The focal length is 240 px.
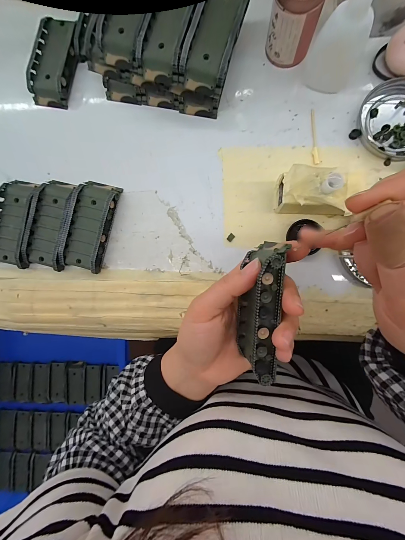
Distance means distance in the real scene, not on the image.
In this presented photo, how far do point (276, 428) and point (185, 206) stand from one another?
0.22m

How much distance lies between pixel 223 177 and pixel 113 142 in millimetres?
141

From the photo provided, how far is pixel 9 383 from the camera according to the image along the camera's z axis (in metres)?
0.57

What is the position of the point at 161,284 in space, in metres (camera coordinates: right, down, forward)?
(-0.044, 0.016, 0.258)

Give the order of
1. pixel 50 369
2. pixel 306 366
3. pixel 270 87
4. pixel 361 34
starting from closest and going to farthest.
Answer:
pixel 361 34 < pixel 270 87 < pixel 306 366 < pixel 50 369

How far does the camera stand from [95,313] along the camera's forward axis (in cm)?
26.3

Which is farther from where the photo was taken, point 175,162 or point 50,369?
point 50,369

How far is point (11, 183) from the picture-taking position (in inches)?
11.05

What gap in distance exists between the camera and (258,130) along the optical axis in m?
0.26

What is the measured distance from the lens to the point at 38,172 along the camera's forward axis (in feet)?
0.93

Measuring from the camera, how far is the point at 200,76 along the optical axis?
23.1cm

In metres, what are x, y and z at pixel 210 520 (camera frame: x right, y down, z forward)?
(0.004, 0.139, 0.132)

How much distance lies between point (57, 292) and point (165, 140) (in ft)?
0.68

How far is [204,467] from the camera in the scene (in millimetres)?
161

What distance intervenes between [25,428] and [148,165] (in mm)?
674

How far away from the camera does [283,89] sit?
10.11 inches

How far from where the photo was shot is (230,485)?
15.5cm

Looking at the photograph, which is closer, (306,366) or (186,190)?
(186,190)

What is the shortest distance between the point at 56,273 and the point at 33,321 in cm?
6.1

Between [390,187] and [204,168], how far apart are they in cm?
18.8

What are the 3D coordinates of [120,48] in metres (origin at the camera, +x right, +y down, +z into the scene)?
(-0.081, -0.221, 0.239)

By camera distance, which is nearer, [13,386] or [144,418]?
[144,418]

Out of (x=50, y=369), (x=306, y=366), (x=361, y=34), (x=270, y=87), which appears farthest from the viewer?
(x=50, y=369)
